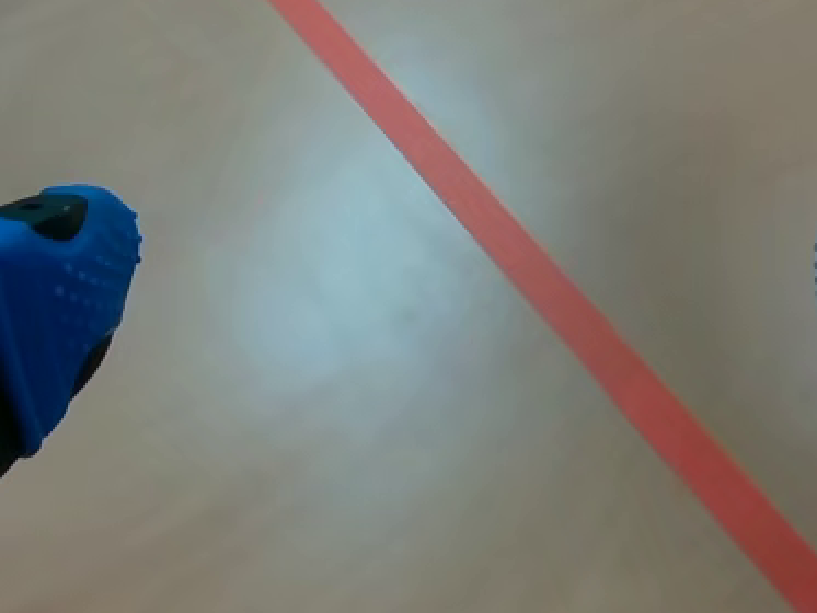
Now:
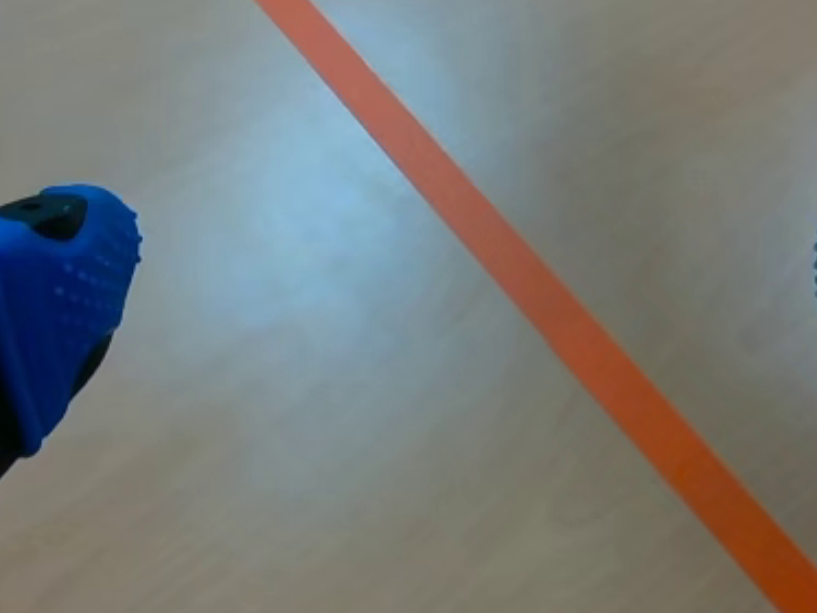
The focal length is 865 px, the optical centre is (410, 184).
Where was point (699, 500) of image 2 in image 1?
[759, 553]
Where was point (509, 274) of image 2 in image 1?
[566, 326]
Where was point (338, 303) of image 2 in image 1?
[401, 350]
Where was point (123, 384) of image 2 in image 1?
[196, 424]
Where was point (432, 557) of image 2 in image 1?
[492, 601]
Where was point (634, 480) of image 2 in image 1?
[692, 531]
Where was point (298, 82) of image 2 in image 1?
[364, 140]
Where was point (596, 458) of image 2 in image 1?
[654, 508]
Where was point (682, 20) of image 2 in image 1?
[734, 82]
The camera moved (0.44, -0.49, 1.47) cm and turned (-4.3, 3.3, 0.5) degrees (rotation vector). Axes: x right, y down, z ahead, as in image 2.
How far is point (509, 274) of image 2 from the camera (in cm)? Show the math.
Same point in image 1: (566, 326)
Lens distortion: small
Corrected for the turn = (566, 326) rotated by (4.3, -3.3, -0.5) degrees = (515, 258)
Parallax in y = 258 - 274 = -16 px
Pixels from centre = 258 - 184 = 74 px
Depth = (focal length · move down - pixels from centre · move ahead) / parallax = (865 · (-0.49) - 74 · 1.47) / (-16) = (-423.85 - 108.78) / (-16) = -532.63 / (-16) = 33.3 cm
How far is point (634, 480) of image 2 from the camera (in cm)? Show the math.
Same point in image 1: (692, 531)
Lens distortion: small
Corrected for the turn = (692, 531) rotated by (4.3, -3.3, -0.5) degrees = (634, 451)
Parallax in y = 451 - 480 = -29 px
Pixels from centre = 451 - 184 = 267 px
Depth = (focal length · move down - pixels from centre · move ahead) / parallax = (865 · (-0.49) - 267 · 1.47) / (-29) = (-423.85 - 392.49) / (-29) = -816.34 / (-29) = 28.1 cm
